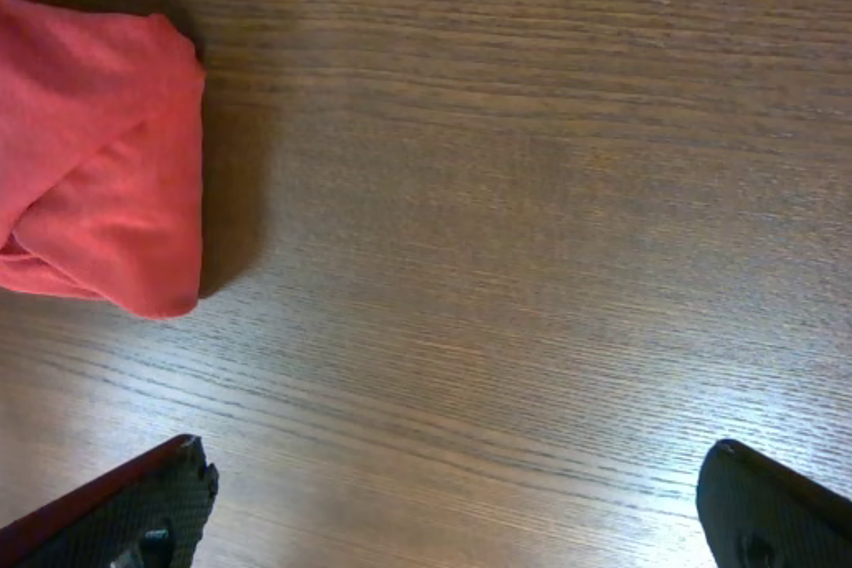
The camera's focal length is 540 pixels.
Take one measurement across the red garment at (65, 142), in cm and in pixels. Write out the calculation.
Real size ≈ 12.4 cm
Opposite edges: (64, 295), (67, 9)
Size in pixels = √((67 - 64)² + (295 - 9)²) = 286 px
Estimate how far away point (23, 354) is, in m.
0.318
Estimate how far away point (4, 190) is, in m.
0.207
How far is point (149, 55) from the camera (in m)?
0.199
